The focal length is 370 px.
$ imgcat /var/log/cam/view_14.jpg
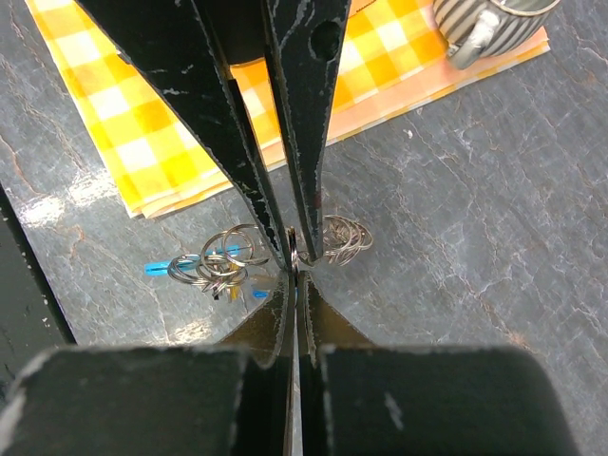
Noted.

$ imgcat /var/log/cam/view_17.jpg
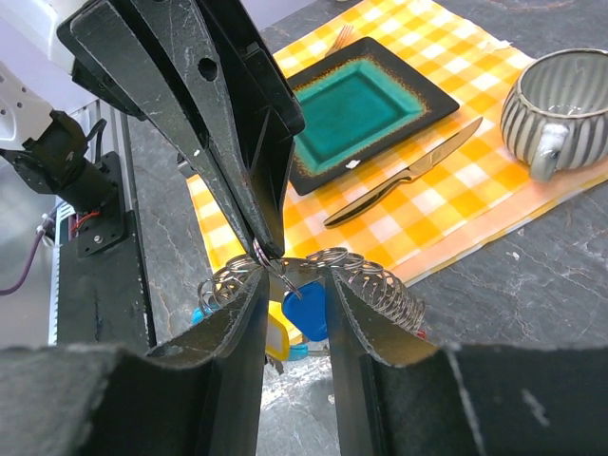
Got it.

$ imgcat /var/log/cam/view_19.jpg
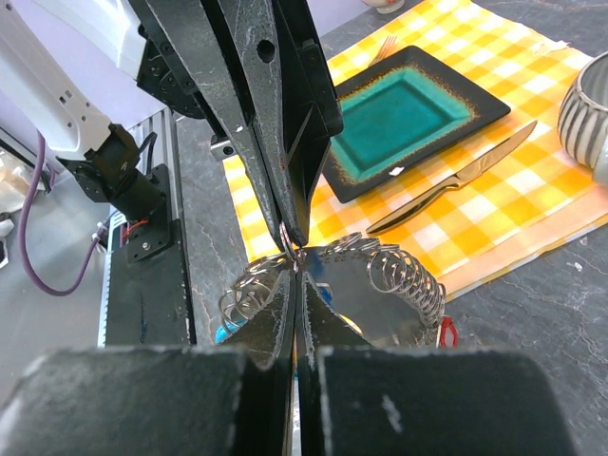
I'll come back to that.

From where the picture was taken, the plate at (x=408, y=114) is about 46.0 cm away.
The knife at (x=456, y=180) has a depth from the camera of 38.4 cm.
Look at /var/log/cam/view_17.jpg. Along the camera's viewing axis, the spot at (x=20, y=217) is 59.9 cm out.
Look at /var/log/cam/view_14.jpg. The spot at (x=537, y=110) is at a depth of 37.9 cm.
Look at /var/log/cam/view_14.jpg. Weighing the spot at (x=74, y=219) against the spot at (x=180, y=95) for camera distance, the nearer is the spot at (x=180, y=95).
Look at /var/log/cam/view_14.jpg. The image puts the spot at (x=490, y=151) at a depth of 37.0 cm.
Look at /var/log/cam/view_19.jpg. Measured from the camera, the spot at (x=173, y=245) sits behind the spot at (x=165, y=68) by 23.2 cm.
